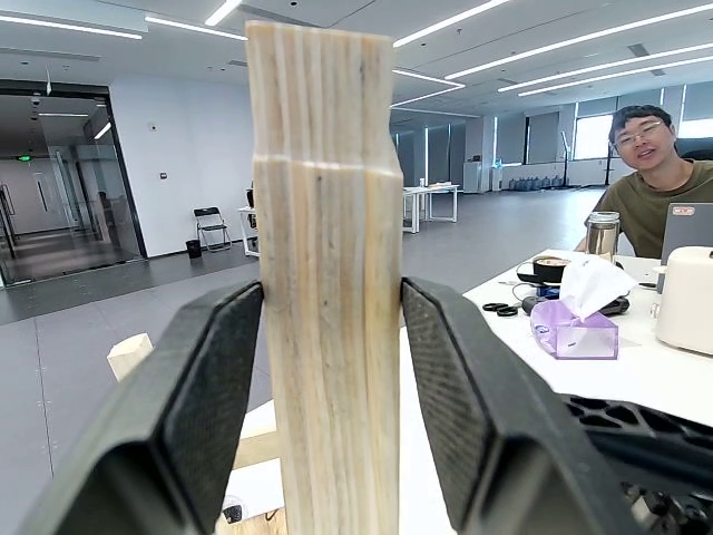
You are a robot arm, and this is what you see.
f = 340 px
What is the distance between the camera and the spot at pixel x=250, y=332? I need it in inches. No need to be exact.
3 in

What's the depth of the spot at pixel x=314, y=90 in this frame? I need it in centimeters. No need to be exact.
9 cm

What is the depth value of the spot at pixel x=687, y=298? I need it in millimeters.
585 mm

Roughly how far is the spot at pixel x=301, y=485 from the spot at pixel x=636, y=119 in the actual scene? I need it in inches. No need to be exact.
54 in

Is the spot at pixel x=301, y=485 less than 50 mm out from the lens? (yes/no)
No

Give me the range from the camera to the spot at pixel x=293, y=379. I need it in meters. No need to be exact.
0.10 m

